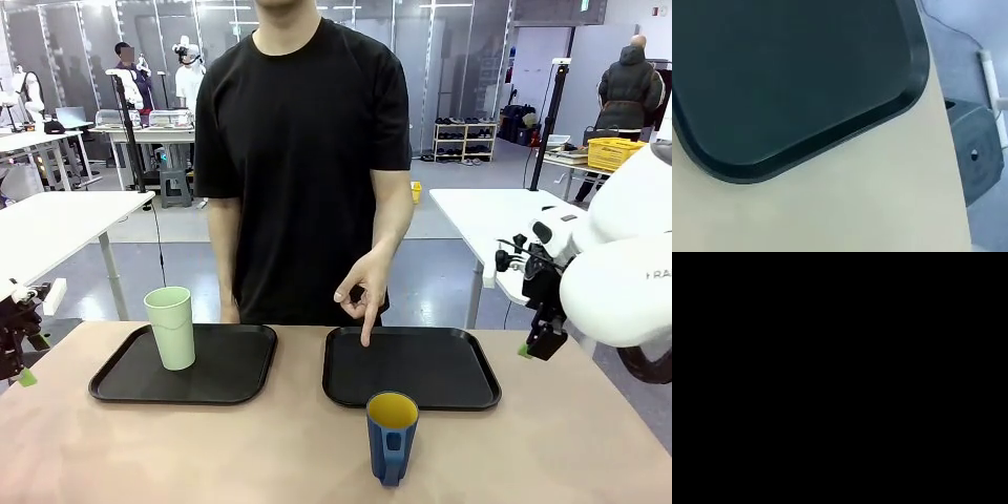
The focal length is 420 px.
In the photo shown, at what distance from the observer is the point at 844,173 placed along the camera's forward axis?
394mm

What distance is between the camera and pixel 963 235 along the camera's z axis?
0.500 m

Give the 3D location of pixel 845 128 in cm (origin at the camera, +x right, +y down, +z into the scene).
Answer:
(0.5, 0.2, 38.1)

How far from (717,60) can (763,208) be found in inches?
5.21

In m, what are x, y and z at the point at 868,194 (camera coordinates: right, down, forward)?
(0.029, 0.067, 0.411)

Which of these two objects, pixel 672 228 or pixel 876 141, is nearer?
pixel 672 228

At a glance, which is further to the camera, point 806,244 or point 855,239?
point 855,239

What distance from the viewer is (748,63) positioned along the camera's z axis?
334mm

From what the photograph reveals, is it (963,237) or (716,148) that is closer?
(716,148)

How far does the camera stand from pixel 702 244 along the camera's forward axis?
317 millimetres

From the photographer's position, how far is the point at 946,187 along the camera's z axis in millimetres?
476

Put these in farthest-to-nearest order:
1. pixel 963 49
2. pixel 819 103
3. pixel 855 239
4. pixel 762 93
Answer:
pixel 963 49 → pixel 855 239 → pixel 819 103 → pixel 762 93

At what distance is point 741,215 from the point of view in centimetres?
33.7

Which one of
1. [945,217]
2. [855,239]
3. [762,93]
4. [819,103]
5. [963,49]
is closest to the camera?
[762,93]

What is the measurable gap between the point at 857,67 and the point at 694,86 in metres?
0.156

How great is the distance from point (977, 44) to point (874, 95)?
5.186ft

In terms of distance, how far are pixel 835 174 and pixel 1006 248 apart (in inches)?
75.80

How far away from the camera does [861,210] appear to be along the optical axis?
0.407 meters

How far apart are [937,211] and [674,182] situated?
299mm

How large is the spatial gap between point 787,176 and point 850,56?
0.415ft

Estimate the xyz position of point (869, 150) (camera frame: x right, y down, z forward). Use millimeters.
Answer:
(30, 24, 410)

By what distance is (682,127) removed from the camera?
0.296m

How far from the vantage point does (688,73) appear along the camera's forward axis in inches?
12.07
